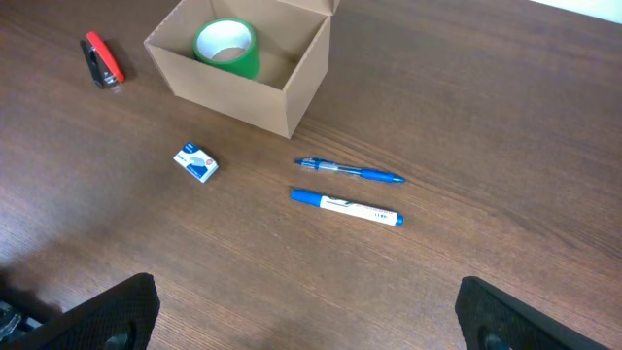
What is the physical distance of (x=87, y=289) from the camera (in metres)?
0.361

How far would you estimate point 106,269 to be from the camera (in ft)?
1.214

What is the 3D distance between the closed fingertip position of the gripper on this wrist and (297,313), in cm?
28.0

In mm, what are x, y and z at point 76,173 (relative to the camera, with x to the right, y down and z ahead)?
(-313, -1, 422)

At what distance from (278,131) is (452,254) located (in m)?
0.268

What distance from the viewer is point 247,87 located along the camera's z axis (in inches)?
14.25

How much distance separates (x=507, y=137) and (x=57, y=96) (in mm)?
663

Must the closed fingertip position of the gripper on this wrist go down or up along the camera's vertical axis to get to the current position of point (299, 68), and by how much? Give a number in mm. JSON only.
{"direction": "up", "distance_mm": 156}

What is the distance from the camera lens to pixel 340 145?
0.434 metres

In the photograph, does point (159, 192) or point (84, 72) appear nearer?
point (159, 192)

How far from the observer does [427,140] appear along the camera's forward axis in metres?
0.435

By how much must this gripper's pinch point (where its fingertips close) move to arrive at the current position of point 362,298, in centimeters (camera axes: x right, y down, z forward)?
(6.2, 10.5, 25.9)

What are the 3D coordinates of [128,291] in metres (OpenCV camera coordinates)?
(-0.046, 0.030, 0.081)

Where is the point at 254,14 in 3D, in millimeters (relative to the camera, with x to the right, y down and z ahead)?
(-77, -227, 445)

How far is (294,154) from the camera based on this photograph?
43.0 cm

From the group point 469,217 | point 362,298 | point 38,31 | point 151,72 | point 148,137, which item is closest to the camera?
point 362,298

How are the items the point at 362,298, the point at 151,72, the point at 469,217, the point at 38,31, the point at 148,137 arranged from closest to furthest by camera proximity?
1. the point at 362,298
2. the point at 469,217
3. the point at 148,137
4. the point at 151,72
5. the point at 38,31

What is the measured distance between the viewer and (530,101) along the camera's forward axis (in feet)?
1.509

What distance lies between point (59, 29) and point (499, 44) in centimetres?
73.6

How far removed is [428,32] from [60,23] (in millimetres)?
627

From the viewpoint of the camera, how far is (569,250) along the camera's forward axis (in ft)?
1.218

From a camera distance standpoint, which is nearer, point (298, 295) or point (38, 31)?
point (298, 295)

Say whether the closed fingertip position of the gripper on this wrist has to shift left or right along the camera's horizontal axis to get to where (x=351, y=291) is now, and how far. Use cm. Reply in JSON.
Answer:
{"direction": "right", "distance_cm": 4.9}

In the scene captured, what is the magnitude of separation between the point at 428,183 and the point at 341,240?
0.450 ft

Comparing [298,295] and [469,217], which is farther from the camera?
[469,217]

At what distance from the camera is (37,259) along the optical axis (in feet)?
1.234
